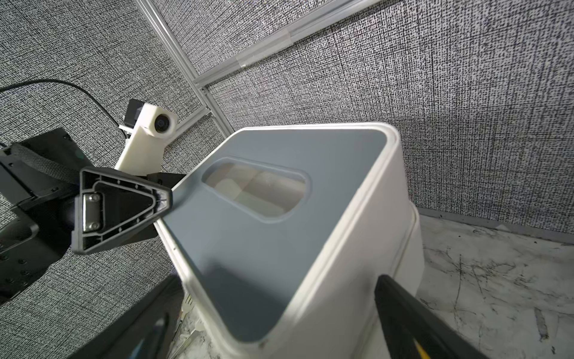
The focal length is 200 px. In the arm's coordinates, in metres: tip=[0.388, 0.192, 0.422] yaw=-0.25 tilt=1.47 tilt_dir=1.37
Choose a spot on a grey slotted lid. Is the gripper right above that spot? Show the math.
Grey slotted lid: pixel (279, 217)
Spot straight below the gripper: (281, 288)
Error right in the image ≈ 0.006 m
Error up in the image ≈ 0.028 m
Image right, in the arm's axes = (cos(yaw), sin(yaw)) = (cos(-0.25), sin(-0.25)) = (0.969, -0.247)
Image up, in the arm's axes = (-sin(yaw), cos(yaw)) = (0.247, 0.969)
Move = error right × image right + error up × image up = 0.006 × (0.969, -0.247) + 0.028 × (0.247, 0.969) = (0.013, 0.026) m
Target = tip + move = (0.388, 0.192) + (0.013, 0.026) = (0.401, 0.218) m
Length of the move = √(0.013² + 0.026²) = 0.029 m
Lined up (within 0.02 m)? 0.029 ≥ 0.02, so no
